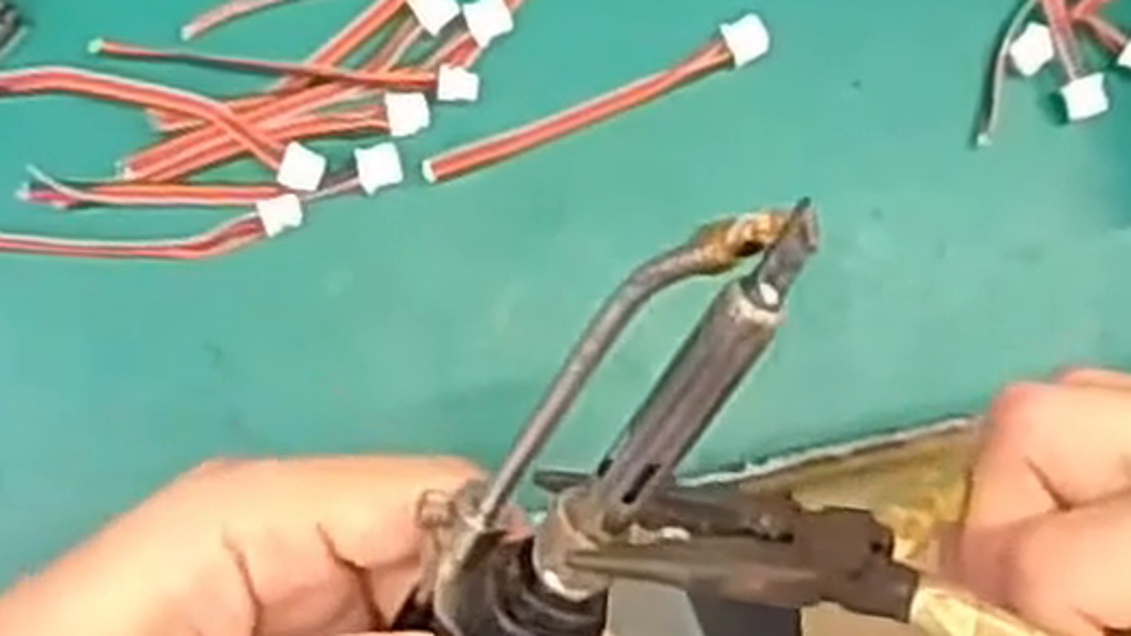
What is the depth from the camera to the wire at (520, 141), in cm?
33.5
